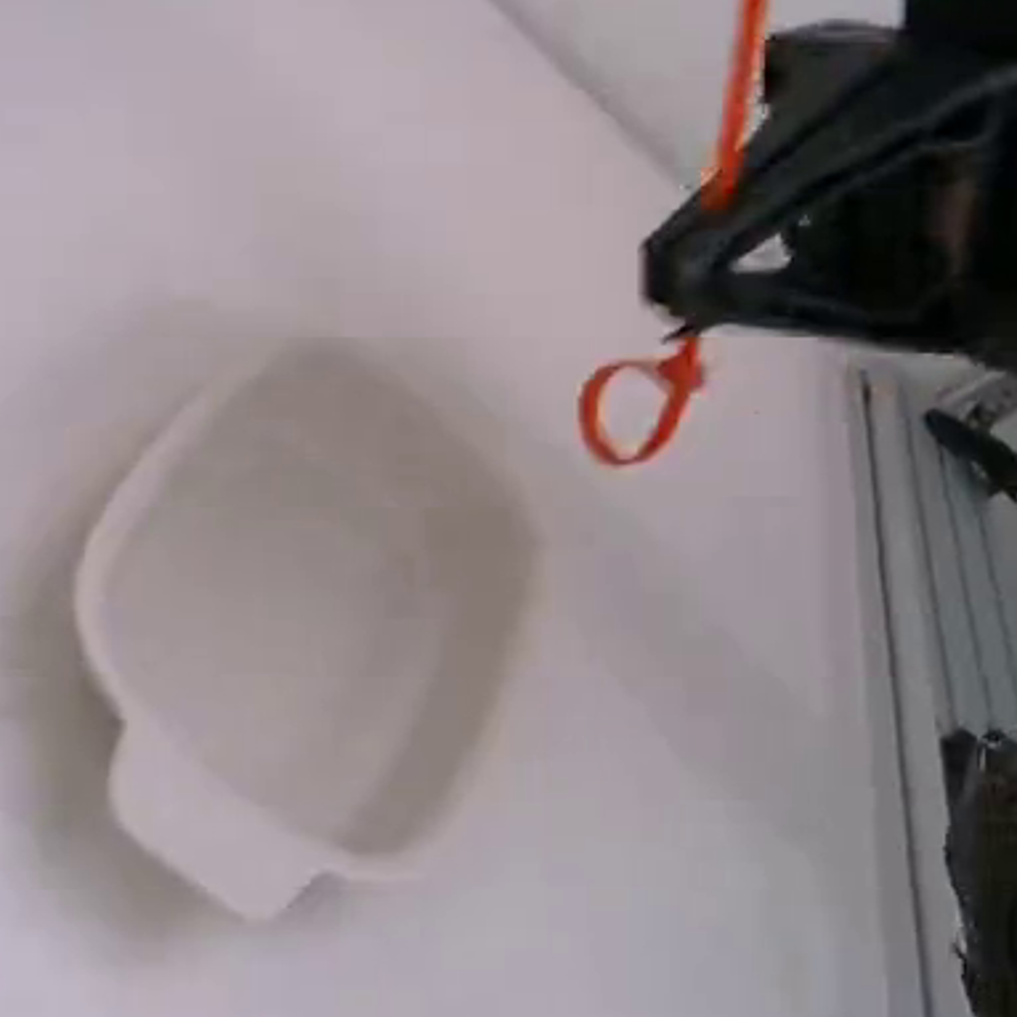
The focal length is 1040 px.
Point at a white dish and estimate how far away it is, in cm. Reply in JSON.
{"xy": [304, 580], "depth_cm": 37.5}
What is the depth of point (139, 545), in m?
0.336
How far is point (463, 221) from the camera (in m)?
0.601
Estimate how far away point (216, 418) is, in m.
0.348
